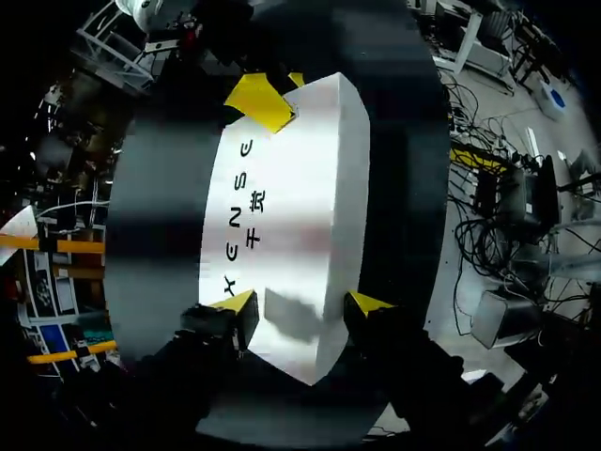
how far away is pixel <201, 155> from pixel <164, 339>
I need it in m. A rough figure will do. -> 0.31 metres or so.
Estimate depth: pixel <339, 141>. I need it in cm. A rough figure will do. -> Looks like 10 centimetres.
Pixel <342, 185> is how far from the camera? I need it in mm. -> About 105 millimetres from the camera.
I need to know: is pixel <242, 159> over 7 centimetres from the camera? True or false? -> true
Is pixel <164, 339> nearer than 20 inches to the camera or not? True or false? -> true
